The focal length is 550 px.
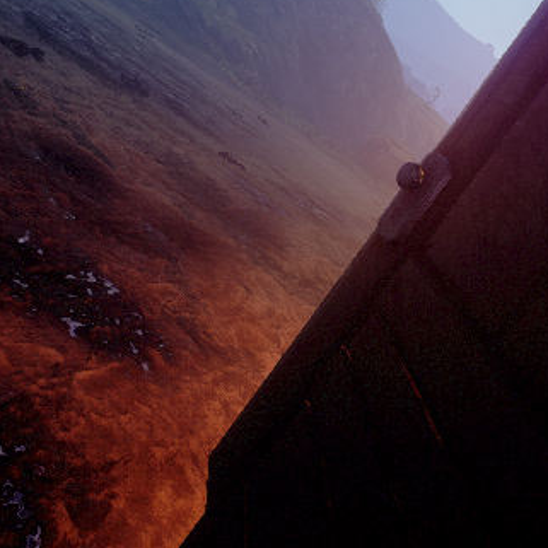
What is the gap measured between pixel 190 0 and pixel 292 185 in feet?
52.9

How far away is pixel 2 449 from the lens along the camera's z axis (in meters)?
2.74

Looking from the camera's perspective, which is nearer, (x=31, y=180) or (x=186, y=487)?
(x=186, y=487)

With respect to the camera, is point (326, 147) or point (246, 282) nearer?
point (246, 282)

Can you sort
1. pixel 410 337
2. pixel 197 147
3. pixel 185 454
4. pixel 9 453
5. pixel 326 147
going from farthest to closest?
pixel 326 147 > pixel 197 147 > pixel 185 454 > pixel 9 453 > pixel 410 337

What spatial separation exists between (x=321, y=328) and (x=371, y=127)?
32.9 m

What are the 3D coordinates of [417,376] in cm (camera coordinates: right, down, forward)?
(29, 20, 109)

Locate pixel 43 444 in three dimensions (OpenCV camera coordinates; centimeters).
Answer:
(-105, 78, 289)

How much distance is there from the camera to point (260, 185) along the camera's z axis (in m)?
9.67

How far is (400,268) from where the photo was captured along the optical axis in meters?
1.35

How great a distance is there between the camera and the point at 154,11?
72.6 feet

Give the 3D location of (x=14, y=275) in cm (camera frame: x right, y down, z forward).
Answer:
(-163, -2, 382)

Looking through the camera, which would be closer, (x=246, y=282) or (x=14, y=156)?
(x=14, y=156)

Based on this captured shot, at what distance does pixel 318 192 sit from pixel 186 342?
902cm

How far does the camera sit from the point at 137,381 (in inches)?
143

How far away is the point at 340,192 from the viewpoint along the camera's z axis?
15.0 meters

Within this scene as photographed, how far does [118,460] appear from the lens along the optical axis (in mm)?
3033

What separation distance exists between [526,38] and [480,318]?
0.84m

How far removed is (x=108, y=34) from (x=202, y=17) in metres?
11.0

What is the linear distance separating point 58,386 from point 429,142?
1614 inches

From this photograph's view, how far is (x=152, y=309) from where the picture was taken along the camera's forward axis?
14.5 feet

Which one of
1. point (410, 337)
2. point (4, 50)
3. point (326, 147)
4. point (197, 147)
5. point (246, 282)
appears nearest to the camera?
point (410, 337)

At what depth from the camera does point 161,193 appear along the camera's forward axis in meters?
6.60
